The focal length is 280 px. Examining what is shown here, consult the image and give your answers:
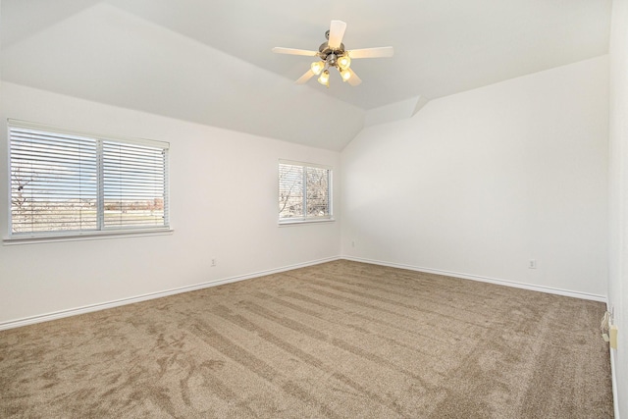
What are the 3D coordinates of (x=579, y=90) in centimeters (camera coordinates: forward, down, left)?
(359, -152, -340)

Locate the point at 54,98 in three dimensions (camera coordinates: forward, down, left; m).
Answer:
(3.03, -1.20, 2.80)

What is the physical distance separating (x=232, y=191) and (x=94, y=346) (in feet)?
8.61

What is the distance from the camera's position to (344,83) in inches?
168

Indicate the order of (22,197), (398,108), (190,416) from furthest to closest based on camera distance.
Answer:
(398,108) > (22,197) > (190,416)

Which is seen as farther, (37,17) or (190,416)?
(37,17)

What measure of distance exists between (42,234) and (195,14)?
9.14 feet

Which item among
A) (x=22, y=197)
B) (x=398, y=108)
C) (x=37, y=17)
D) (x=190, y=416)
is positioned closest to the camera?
(x=190, y=416)

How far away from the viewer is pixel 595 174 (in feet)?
11.5

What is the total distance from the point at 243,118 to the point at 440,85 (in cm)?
307

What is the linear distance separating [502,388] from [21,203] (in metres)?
4.59

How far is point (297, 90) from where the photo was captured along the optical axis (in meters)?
4.33

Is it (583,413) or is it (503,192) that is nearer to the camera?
(583,413)

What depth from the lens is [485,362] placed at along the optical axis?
86.0 inches

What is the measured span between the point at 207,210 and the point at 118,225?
1131 millimetres

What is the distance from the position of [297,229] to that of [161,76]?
3.32m

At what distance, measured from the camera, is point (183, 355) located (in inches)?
90.5

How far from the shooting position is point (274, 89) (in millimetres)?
4141

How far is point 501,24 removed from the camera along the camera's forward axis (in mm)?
2857

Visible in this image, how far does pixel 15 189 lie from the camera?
113 inches

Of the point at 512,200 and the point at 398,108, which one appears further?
the point at 398,108

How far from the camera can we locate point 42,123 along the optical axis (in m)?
2.97

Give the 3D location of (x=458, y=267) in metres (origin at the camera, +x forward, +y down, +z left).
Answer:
(4.65, 0.96, -2.40)
